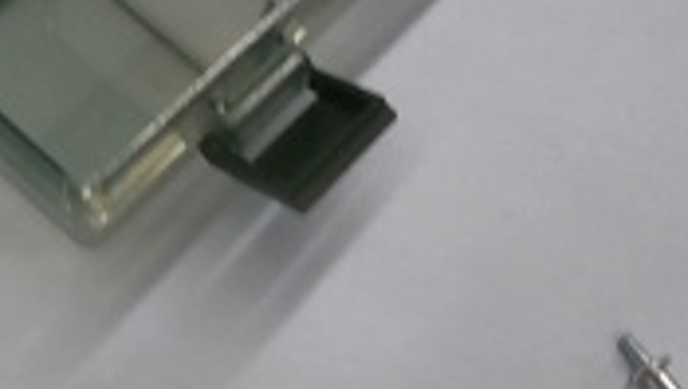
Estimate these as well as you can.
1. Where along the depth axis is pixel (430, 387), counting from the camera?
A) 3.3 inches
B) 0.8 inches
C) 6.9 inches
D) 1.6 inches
C
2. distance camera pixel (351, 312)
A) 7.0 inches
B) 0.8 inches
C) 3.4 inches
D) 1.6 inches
A
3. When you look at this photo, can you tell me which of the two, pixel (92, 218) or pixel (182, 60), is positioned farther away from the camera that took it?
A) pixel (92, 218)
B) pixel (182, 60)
B
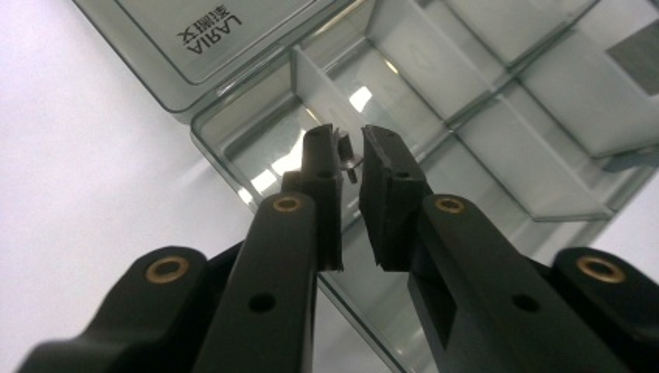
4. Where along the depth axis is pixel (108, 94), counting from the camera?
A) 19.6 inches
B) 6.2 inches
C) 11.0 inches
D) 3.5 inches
B
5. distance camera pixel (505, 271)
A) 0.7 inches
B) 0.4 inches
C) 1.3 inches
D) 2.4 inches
D
